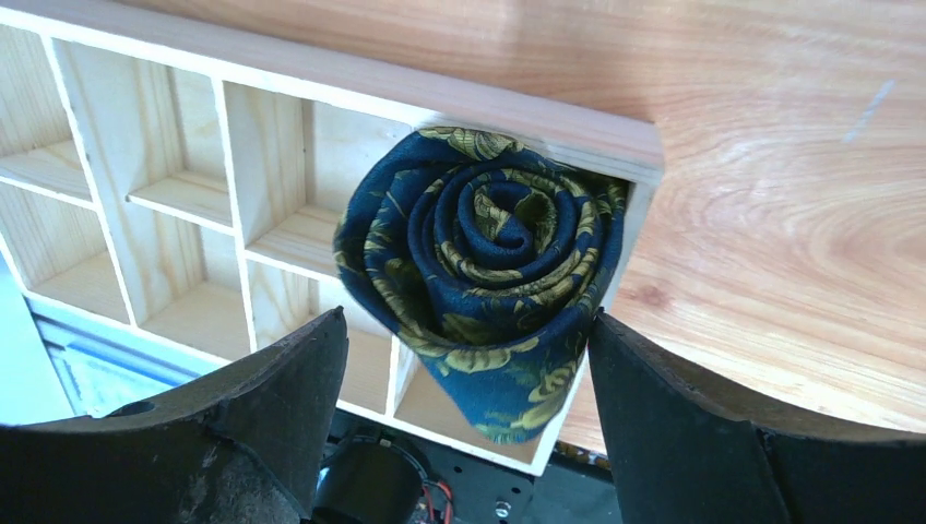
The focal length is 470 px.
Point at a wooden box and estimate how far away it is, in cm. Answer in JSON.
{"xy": [198, 135], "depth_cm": 24.5}
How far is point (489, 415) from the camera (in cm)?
14.0
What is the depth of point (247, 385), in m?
0.09
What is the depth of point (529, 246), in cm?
13.8
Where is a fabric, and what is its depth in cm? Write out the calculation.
Location: (481, 229)
Endpoints: (338, 225), (590, 324)
Span in pixels = √((590 − 338)² + (324 − 225)²) = 271 px
Actual span ≈ 8.3 cm
Depth = focal length × actual span / span in pixels = 470 × 8.3 / 271 = 14.4 cm
